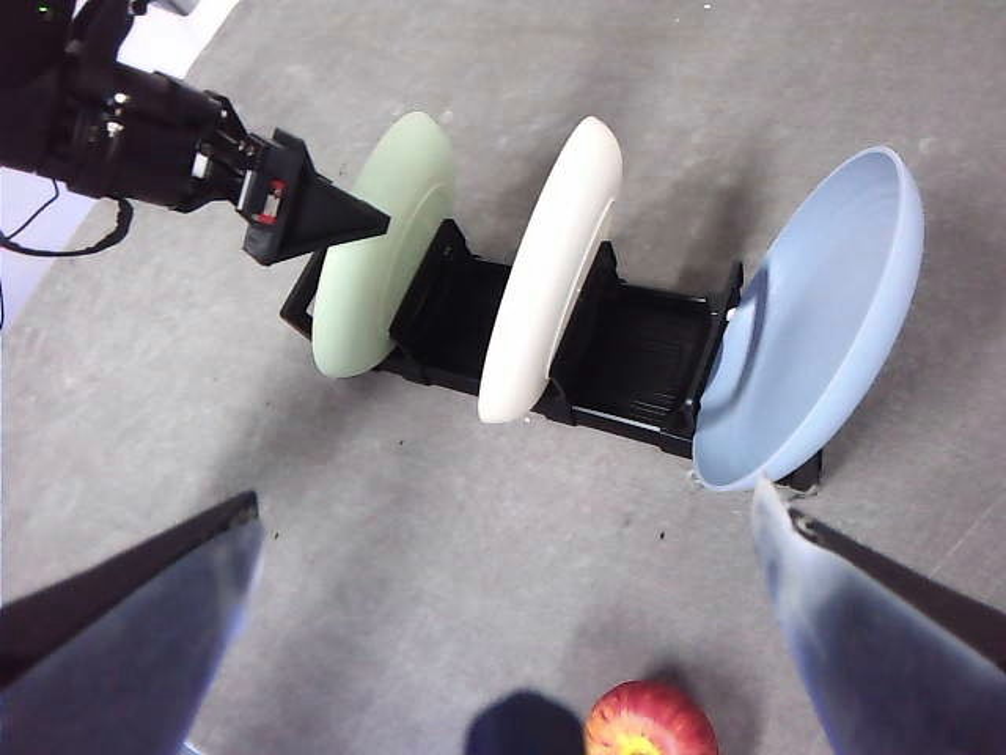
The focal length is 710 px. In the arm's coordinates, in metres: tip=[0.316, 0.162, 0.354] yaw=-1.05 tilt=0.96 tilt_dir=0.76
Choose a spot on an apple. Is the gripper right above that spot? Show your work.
Apple: at (653, 719)
Spot straight below the gripper: (680, 702)
Offset right in the picture: about -0.014 m
Offset up in the picture: about -0.008 m
Picture right, in the arm's axes = (cos(yaw), sin(yaw)) = (cos(-1.05), sin(-1.05)) = (0.498, -0.867)
Picture up, in the arm's axes = (-sin(yaw), cos(yaw)) = (0.867, 0.498)
Move = offset right * picture right + offset up * picture up = -0.014 * (0.498, -0.867) + (-0.008) * (0.867, 0.498) = (-0.014, 0.008) m
New position = tip + move = (0.316, 0.162) + (-0.014, 0.008) = (0.302, 0.170) m
Length of the move = sqrt((-0.014)^2 + 0.008^2) = 0.016 m
Lined up (within 0.02 m)? 0.016 < 0.02, so yes
